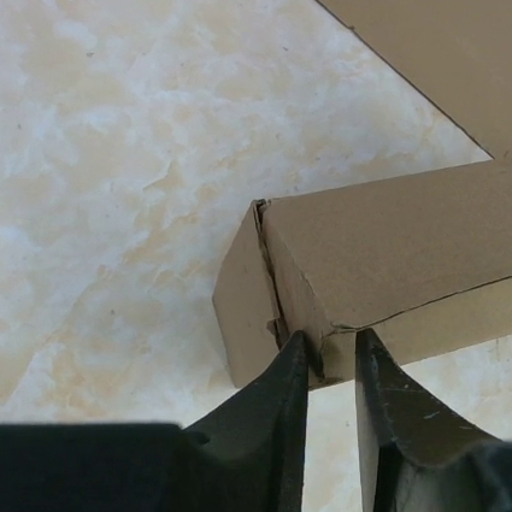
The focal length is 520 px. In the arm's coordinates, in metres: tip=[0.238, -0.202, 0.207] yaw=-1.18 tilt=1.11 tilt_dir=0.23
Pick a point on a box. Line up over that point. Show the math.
Box: pixel (455, 256)
Going straight down, the gripper lands at: (238, 364)
Gap right in the image ≈ 0.032 m
Gap up in the image ≈ 0.025 m
Image right, in the arm's axes = (cos(yaw), sin(yaw)) = (cos(-1.18), sin(-1.18)) = (0.381, -0.925)
Image up, in the arm's axes = (-sin(yaw), cos(yaw)) = (0.925, 0.381)
Move = gap right × image right + gap up × image up = 0.032 × (0.381, -0.925) + 0.025 × (0.925, 0.381) = (0.035, -0.020) m
New position = tip + move = (0.238, -0.202) + (0.035, -0.020) = (0.273, -0.222) m
Distance to move = √(0.035² + (-0.020)²) = 0.040 m
Lined up already (within 0.02 m)? 0.040 ≥ 0.02, so no
